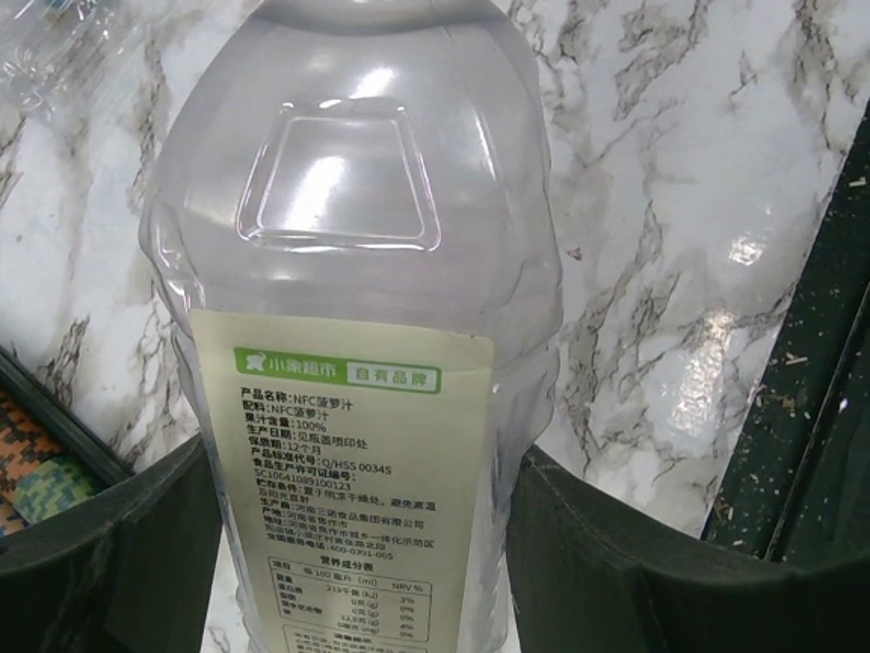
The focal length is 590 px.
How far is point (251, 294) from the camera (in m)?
0.096
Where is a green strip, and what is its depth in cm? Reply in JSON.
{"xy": [271, 363], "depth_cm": 10.0}
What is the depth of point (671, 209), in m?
0.314
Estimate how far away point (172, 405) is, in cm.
35.7
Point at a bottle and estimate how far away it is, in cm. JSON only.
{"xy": [348, 233], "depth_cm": 9.2}
